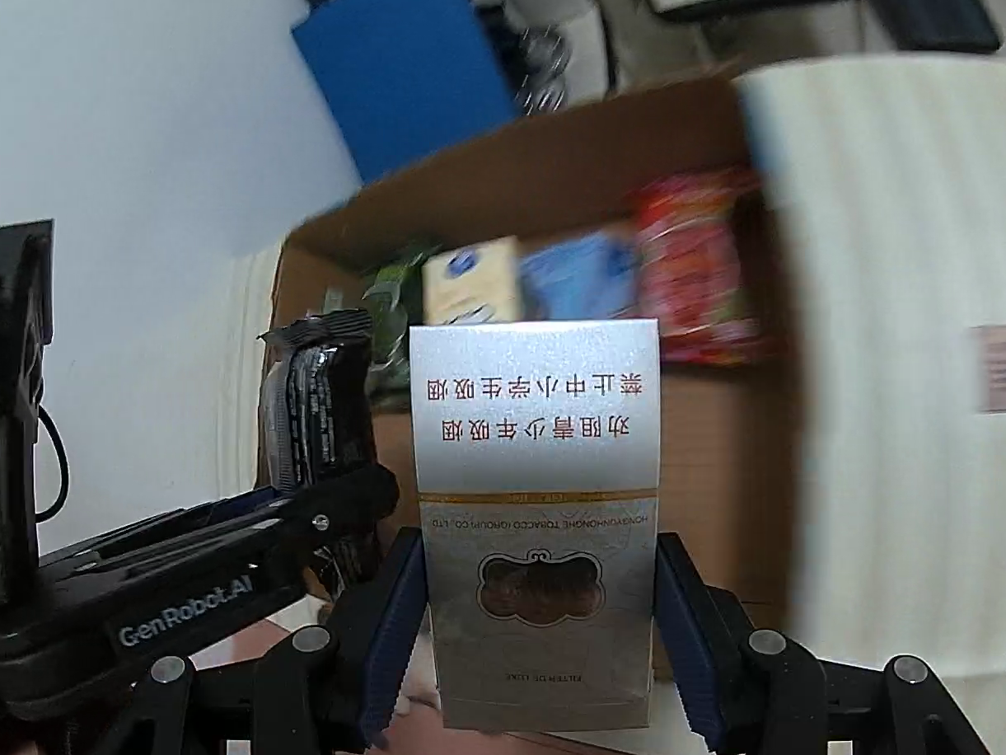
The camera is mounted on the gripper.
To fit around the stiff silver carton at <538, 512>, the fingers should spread 5.5 cm.
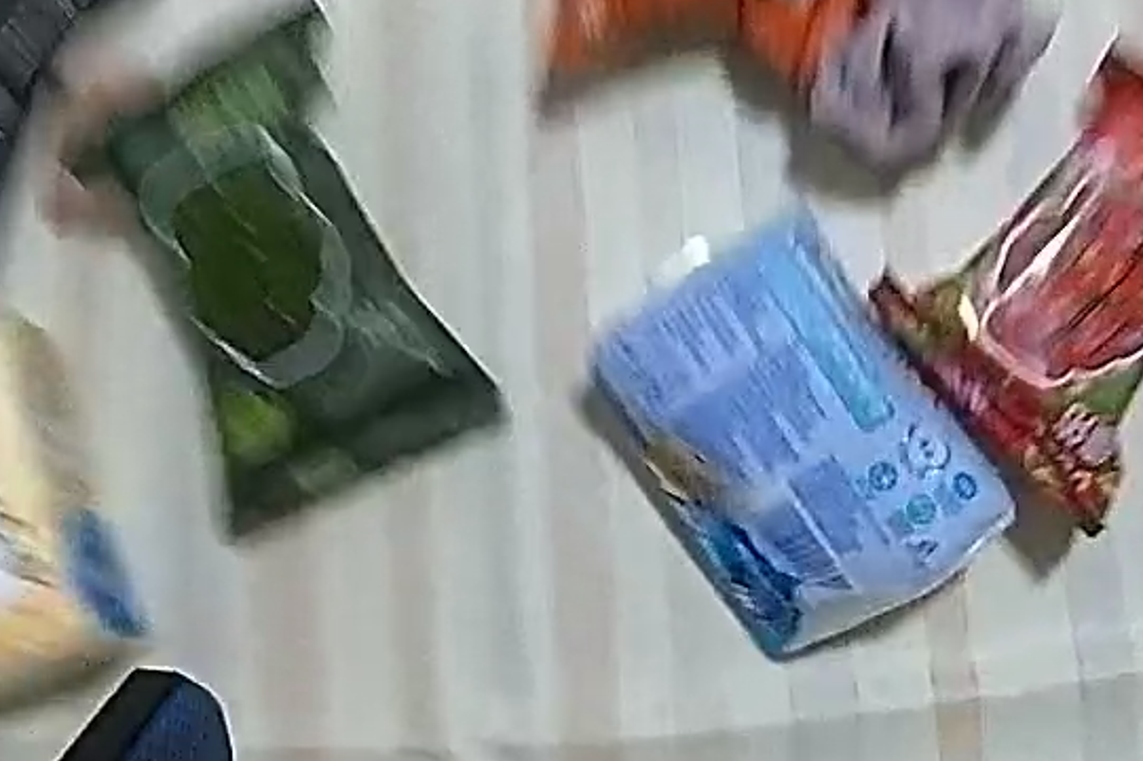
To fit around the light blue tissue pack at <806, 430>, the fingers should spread 10.2 cm.
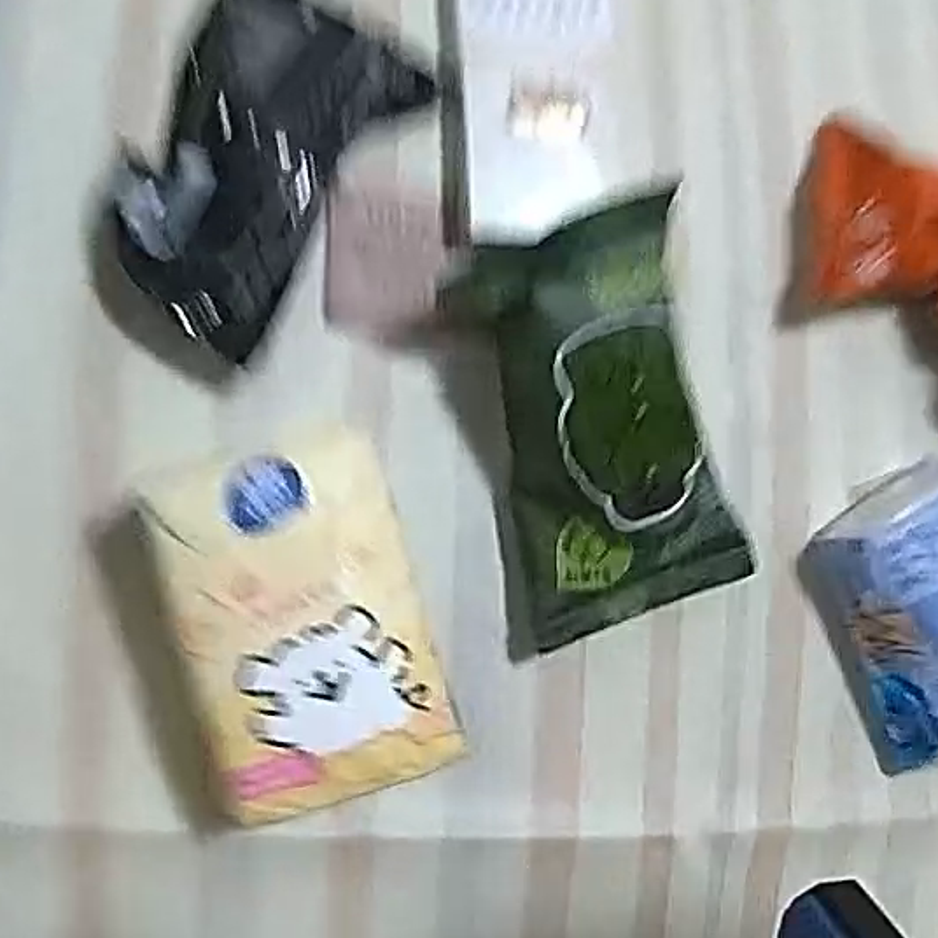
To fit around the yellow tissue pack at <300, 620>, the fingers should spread 6.2 cm.
